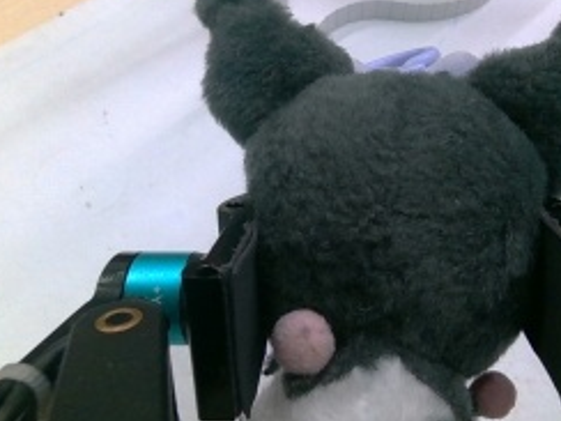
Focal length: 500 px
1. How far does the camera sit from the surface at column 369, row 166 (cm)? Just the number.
7.2
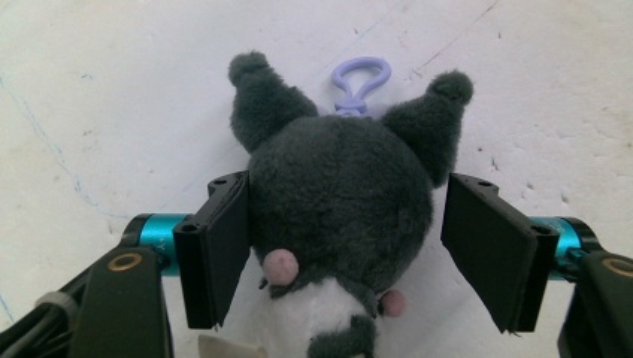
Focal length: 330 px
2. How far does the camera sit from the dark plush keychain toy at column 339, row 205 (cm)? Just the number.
8.1
